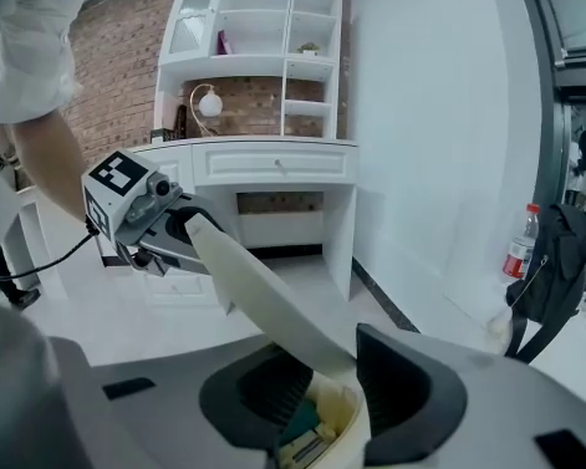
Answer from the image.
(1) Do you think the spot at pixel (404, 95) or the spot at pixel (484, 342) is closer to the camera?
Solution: the spot at pixel (484, 342)
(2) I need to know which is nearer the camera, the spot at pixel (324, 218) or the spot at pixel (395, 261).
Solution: the spot at pixel (395, 261)
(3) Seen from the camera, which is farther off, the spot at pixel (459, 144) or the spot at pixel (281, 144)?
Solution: the spot at pixel (281, 144)
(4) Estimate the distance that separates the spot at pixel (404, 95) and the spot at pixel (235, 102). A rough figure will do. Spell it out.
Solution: one hundred seven centimetres
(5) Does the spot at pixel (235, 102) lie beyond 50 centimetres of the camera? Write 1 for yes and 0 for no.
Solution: 1
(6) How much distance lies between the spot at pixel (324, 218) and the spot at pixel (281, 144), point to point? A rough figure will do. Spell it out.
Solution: seventy-seven centimetres
